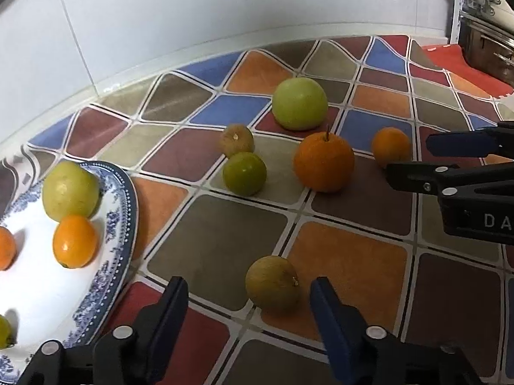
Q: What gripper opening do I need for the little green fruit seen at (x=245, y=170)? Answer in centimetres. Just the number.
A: 2.9
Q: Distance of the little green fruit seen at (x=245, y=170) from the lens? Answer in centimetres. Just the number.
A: 16.9
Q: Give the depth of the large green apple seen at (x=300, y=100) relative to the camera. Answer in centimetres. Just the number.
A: 20.2
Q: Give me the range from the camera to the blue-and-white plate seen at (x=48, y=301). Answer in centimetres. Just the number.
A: 14.0
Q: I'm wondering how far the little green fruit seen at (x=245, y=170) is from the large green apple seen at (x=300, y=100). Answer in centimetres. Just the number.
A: 8.6
